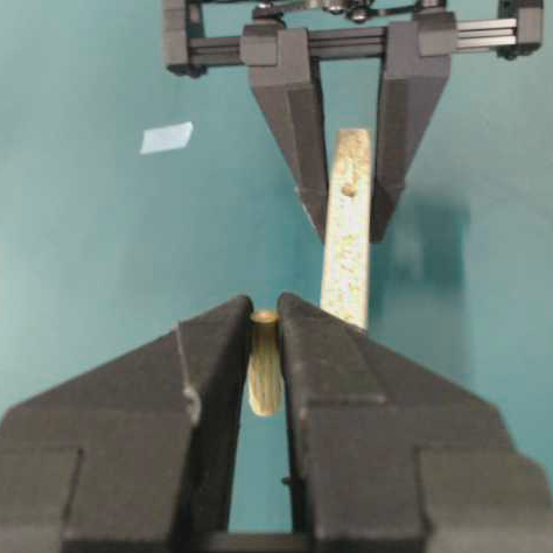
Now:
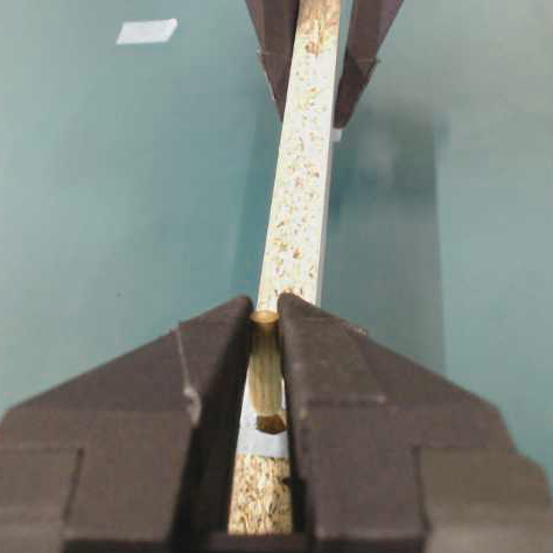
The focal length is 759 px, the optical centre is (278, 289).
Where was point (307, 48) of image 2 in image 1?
[343, 190]
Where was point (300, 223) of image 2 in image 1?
hidden
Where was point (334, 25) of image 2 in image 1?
[366, 163]
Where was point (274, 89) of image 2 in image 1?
[314, 220]
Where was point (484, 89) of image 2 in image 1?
[500, 168]
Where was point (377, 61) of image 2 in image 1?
[405, 186]
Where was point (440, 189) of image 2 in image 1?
[468, 280]
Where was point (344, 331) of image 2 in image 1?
on the gripper
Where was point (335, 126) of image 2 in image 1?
[371, 241]
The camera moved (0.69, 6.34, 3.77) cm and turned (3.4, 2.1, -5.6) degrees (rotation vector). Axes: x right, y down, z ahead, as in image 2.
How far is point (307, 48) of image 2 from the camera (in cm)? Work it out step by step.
Same point in image 1: (343, 190)
Lens distortion: small
With the camera's turn undone = (343, 190) rotated by (-3.4, -2.1, 5.6) degrees = (322, 241)
Shift in y = 241 − 48 = 193 px
Pixels from centre = 241 − 289 = -48 px
Depth = (focal length × move down − pixels from centre × move ahead) ÷ shift = (759 × 6.34 − (-48) × 3.77) ÷ 193 = (4812.06 − (-180.96)) ÷ 193 = 4993.02 ÷ 193 = 25.9 cm
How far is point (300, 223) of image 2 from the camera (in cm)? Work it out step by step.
Same point in image 1: hidden, so can't triangulate
Depth ≈ 20.3 cm
